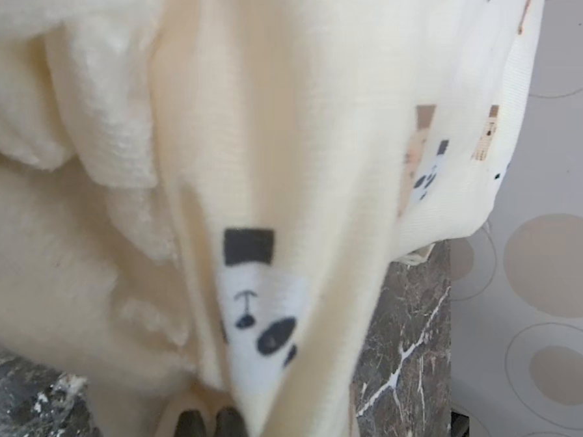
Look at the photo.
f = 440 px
Tell me the distance from the viewpoint to the spot at (566, 283).
566 mm.
Tell me the distance from the viewpoint to the spot at (201, 215).
75 mm.
Tell me the distance from the viewpoint to the spot at (413, 358).
454 mm.
Tell me the distance from the viewpoint to the spot at (433, 348).
500 mm.
Tell me the distance from the viewpoint to the spot at (456, 19).
133 mm.
Tell me the distance from the viewpoint to the spot at (193, 9).
70 mm.
Give me the range from the camera to the spot at (521, 357).
592 mm.
Distance of the spot at (201, 215) relative to the spot at (566, 283)?
586 mm.
